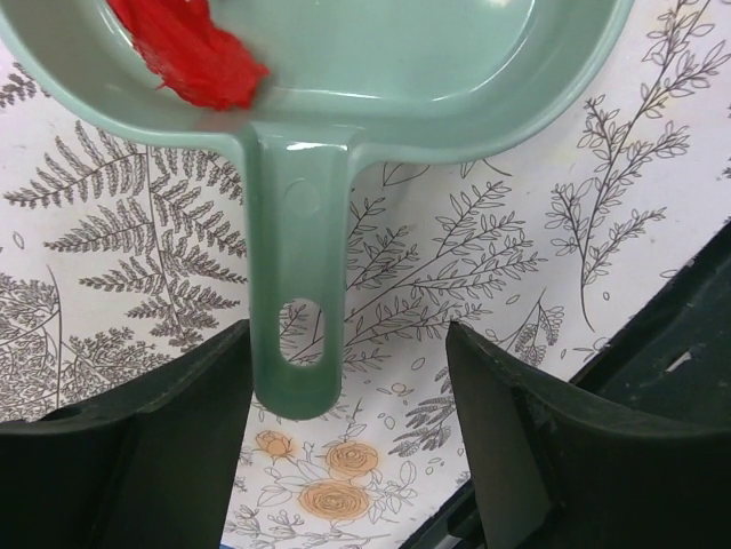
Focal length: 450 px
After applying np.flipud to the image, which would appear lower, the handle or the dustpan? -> the dustpan
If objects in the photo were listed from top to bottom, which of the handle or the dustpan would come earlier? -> the dustpan
